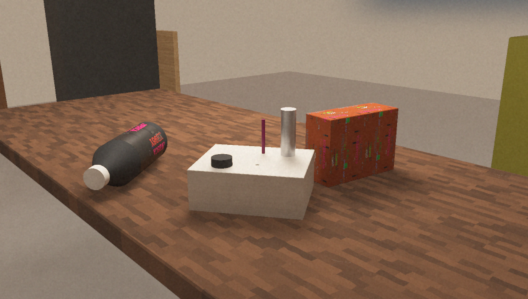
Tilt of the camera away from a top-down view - 73°
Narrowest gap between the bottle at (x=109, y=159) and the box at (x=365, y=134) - 23.0 centimeters
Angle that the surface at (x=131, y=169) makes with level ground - 86°
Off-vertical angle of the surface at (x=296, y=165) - 90°
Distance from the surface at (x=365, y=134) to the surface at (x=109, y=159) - 35.8 centimeters
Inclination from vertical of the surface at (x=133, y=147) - 42°
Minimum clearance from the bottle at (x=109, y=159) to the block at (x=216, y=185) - 9.9 centimeters
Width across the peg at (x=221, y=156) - 2.7 centimeters
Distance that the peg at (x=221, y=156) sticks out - 1.1 centimeters
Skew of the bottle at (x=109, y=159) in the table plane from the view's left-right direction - 81°
